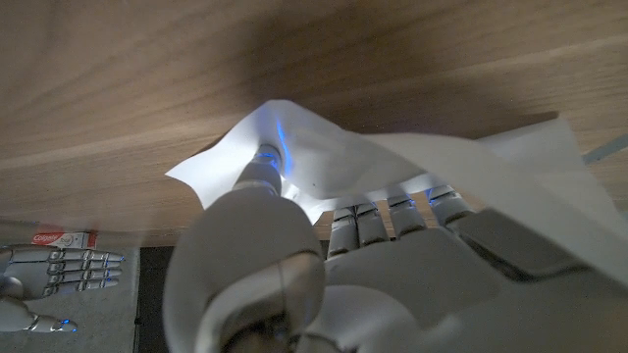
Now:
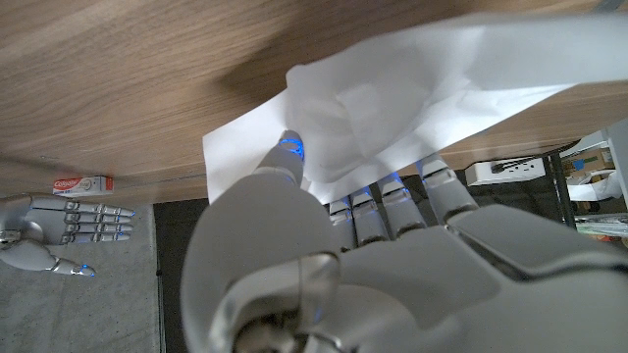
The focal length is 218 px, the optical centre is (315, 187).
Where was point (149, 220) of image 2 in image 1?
[134, 262]
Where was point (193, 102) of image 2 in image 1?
[183, 204]
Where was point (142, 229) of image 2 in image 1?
[126, 273]
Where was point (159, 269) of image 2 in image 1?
[138, 317]
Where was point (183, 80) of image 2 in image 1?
[173, 194]
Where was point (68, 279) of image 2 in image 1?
[34, 332]
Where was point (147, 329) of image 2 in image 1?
out of view
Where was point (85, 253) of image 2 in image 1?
[59, 301]
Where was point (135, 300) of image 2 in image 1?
out of view
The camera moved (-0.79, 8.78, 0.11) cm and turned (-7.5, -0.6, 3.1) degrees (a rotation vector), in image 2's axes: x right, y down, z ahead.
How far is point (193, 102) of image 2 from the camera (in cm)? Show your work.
In image 1: (183, 204)
Lens distortion: small, but non-square pixels can throw off triangulation
Depth ≈ 26.5 cm
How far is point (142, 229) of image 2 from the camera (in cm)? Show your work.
In image 1: (126, 273)
Lens distortion: small, but non-square pixels can throw off triangulation
Depth ≈ 105.5 cm
